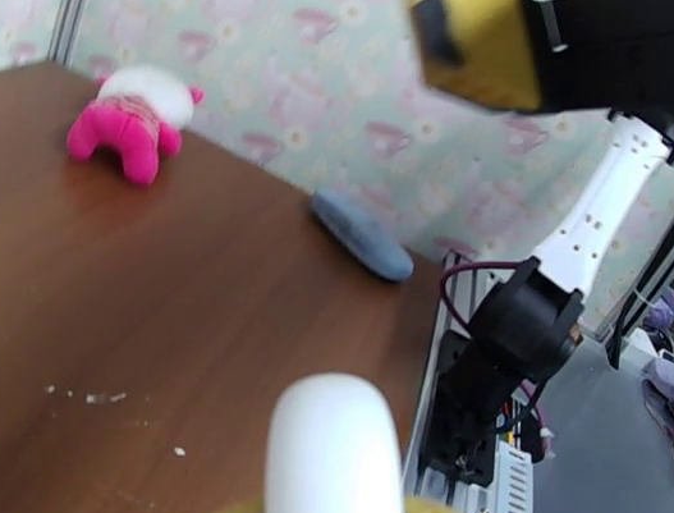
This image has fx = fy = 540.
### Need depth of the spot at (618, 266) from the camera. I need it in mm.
Approximately 719 millimetres.

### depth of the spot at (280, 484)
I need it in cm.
About 7 centimetres.

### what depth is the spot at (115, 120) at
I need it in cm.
It's roughly 52 centimetres from the lens.

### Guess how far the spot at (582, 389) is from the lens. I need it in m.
Maybe 0.60 metres.

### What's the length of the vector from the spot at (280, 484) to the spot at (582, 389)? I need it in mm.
My estimate is 630 millimetres.

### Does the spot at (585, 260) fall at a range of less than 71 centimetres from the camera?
Yes

